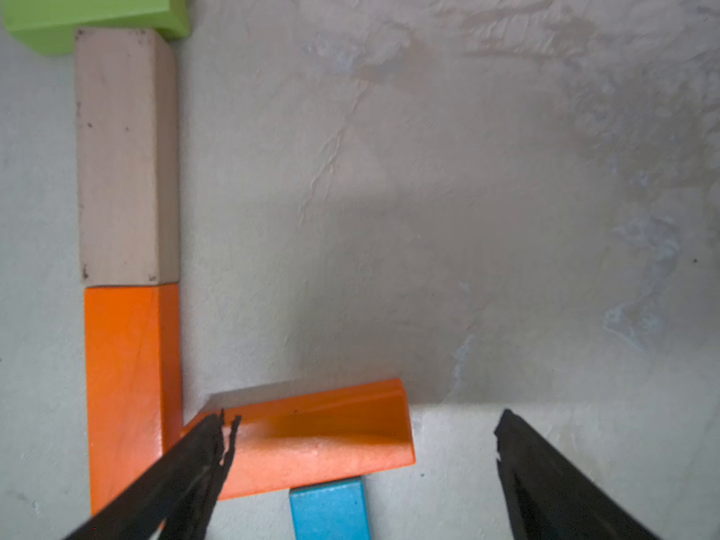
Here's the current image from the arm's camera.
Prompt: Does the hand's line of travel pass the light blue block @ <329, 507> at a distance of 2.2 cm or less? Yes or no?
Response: no

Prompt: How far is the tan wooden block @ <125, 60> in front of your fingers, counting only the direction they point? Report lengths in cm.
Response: Roughly 7.0 cm ahead of the tips.

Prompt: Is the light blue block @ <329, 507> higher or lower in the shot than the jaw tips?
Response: In the shot, the light blue block @ <329, 507> appears lower than the jaw tips.

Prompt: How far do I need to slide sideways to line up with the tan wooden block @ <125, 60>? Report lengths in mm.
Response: My estimate is 90 mm to the left.

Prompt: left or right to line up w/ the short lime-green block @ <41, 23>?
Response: Should be left.

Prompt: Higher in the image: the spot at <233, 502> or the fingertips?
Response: The fingertips are higher in the image.

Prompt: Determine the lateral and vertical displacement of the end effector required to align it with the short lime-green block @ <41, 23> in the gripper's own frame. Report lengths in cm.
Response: It's 12.0 cm to the left and 11.3 cm up in the gripper's frame.

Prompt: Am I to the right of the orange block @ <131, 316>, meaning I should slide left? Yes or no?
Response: yes

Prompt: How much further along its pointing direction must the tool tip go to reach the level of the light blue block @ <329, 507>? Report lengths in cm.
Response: Still 0.6 cm.

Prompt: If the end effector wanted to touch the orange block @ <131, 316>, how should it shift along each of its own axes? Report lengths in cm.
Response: The TCP reaches the orange block @ <131, 316> after a tool-frame translation of 9.0 cm to the left, 2.0 cm up and 3.3 cm forward.

